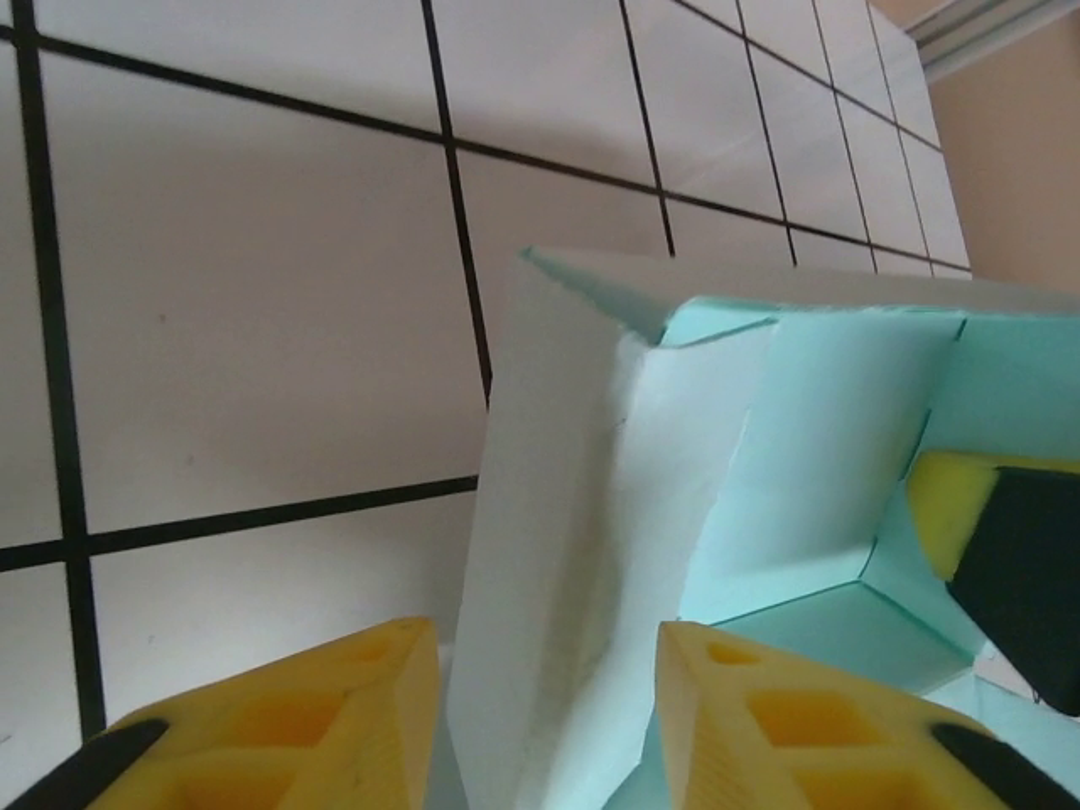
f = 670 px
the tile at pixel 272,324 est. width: 9.4 centimetres
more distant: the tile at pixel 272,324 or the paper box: The tile
